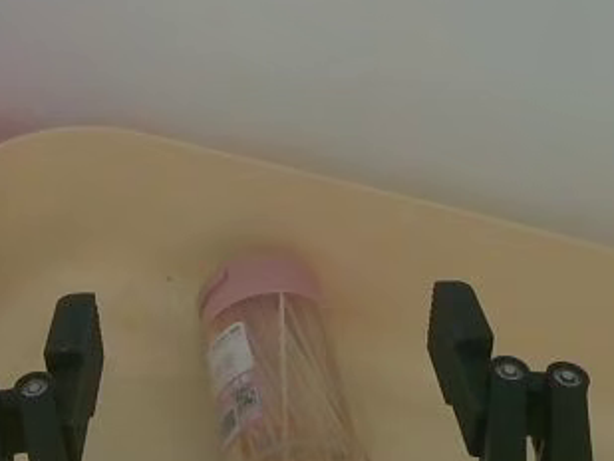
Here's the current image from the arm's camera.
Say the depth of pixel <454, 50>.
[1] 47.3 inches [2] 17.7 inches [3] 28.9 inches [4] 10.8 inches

4

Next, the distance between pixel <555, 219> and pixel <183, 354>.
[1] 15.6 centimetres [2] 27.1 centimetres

1

